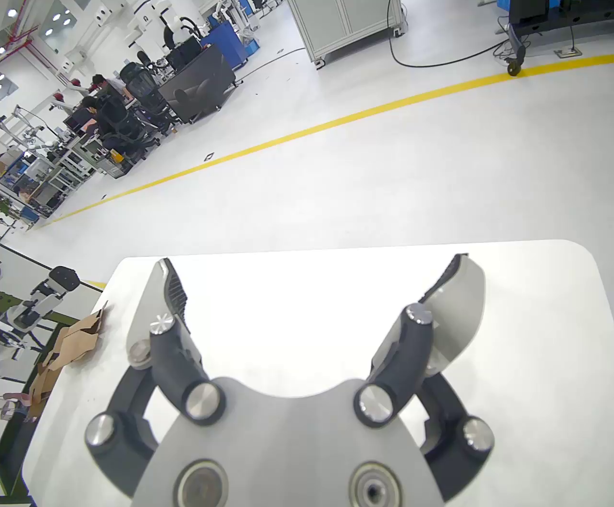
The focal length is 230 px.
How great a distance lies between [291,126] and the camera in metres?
1.938

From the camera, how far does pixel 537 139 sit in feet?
3.089

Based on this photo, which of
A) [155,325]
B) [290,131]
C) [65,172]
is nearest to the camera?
[155,325]

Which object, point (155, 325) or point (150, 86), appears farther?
point (150, 86)

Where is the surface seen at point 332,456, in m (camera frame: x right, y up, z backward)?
(0.006, -0.044, -0.049)

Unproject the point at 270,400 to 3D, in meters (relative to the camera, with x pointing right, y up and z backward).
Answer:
(-0.010, -0.038, -0.059)

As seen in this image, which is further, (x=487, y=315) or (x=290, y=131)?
(x=290, y=131)

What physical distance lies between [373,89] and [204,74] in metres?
2.235

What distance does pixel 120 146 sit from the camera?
303.9 centimetres

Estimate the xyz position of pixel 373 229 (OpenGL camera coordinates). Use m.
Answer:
(0.304, 0.115, -1.082)

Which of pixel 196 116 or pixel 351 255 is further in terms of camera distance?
pixel 196 116

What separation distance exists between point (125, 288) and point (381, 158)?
52.00 inches

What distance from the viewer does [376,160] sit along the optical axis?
129.7 cm

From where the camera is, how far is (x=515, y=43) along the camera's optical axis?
1.116 m

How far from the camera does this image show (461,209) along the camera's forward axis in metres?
0.942

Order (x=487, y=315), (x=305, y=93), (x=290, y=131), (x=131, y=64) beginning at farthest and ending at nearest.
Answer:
(x=131, y=64) > (x=305, y=93) > (x=290, y=131) > (x=487, y=315)

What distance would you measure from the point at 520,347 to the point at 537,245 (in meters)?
0.120

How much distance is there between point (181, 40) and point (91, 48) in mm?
2758

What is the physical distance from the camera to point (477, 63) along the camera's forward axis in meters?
1.363

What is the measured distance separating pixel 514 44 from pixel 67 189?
6.650m

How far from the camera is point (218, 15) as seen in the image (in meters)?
3.157

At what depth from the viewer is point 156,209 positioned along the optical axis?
2201 mm

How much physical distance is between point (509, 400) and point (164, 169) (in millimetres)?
3454
